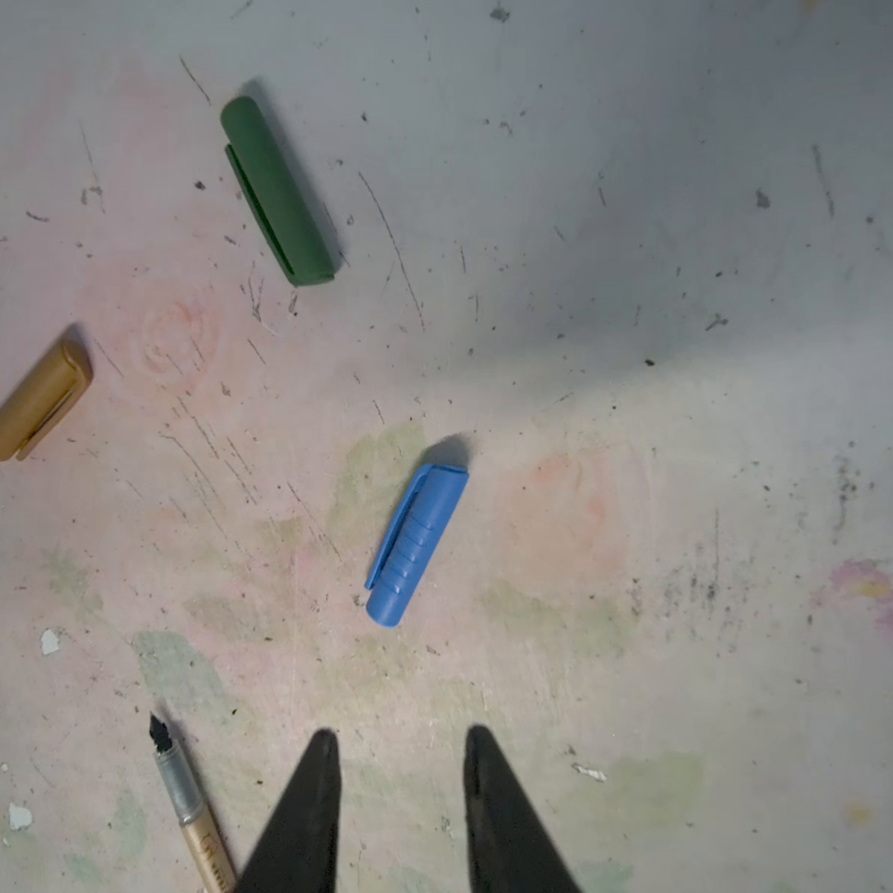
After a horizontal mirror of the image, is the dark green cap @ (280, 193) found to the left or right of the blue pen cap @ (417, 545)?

right

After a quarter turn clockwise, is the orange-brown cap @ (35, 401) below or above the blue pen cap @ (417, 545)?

above

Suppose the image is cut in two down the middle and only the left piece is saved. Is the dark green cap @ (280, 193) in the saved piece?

yes

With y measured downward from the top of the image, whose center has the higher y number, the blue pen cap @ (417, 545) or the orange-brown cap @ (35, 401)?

the blue pen cap

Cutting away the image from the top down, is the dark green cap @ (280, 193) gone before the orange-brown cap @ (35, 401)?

yes

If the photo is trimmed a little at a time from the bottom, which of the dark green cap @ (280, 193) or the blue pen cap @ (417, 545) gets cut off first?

the blue pen cap

